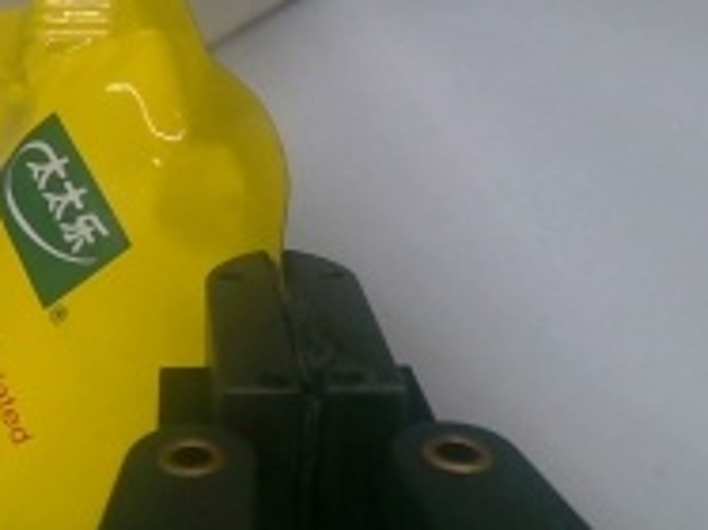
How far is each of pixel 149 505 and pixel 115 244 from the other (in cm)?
5.5

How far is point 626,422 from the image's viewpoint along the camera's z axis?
22.9 centimetres

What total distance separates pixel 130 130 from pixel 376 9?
226 mm

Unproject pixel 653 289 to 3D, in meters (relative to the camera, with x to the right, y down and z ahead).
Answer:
(0.083, 0.007, 0.252)

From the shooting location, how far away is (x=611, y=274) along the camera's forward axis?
0.836 ft

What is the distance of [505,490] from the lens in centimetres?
6.9

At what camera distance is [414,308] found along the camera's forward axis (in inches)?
9.73

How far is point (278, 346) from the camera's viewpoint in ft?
0.287

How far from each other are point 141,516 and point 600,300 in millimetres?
206

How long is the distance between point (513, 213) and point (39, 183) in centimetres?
17.7

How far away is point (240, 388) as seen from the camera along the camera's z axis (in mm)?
79

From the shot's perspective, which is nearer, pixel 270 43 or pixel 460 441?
pixel 460 441

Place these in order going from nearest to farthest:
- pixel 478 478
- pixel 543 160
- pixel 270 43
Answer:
1. pixel 478 478
2. pixel 543 160
3. pixel 270 43

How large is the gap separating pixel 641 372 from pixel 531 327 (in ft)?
0.098

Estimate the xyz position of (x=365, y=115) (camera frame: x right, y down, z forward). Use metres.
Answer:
(0.003, -0.052, 0.292)

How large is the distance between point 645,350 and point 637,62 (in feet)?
0.380

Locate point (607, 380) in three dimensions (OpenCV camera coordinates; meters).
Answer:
(0.066, 0.031, 0.235)

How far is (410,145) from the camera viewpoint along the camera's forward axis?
0.284 m

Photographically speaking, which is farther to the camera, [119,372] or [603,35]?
[603,35]

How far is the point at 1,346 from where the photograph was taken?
0.110 m

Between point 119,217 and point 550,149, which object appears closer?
point 119,217

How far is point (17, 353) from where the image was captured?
0.355ft

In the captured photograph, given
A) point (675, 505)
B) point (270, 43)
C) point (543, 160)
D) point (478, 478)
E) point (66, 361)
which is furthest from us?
point (270, 43)
